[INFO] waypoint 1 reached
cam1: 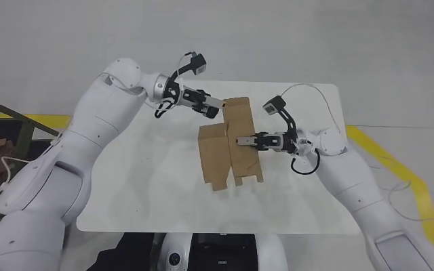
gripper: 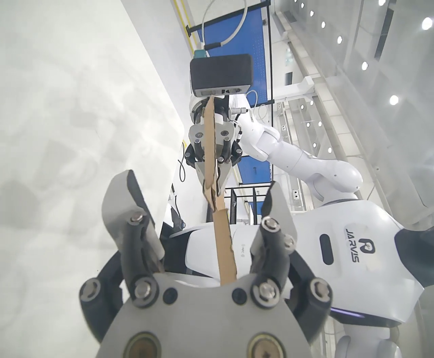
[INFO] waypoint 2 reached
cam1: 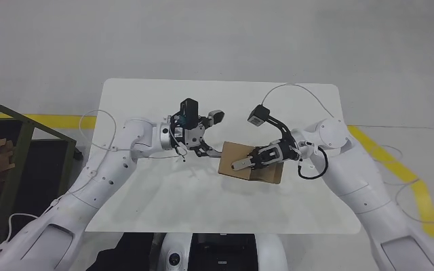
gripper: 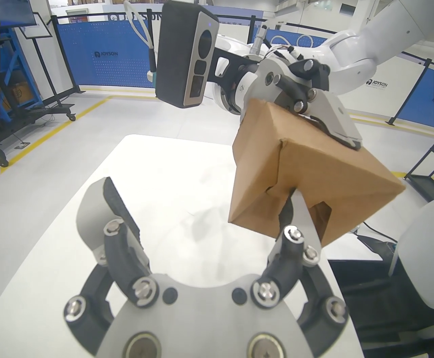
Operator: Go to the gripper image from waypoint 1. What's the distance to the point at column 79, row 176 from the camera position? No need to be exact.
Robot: 11 inches
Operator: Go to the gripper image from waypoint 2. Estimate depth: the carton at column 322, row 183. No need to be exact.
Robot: 4 inches
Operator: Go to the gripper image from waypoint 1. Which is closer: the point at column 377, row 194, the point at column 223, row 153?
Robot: The point at column 223, row 153
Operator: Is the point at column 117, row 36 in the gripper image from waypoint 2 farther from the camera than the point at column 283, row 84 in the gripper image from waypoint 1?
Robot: Nope
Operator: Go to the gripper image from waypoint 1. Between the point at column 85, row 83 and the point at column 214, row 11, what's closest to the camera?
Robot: The point at column 85, row 83
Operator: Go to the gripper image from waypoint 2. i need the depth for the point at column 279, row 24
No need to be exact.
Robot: 84 inches
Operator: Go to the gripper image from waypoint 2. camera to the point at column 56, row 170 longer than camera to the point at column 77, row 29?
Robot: Nope
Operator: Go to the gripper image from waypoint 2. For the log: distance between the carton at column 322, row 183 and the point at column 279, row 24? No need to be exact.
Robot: 124 inches
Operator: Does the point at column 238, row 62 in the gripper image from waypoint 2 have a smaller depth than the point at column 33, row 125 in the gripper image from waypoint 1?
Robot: Yep
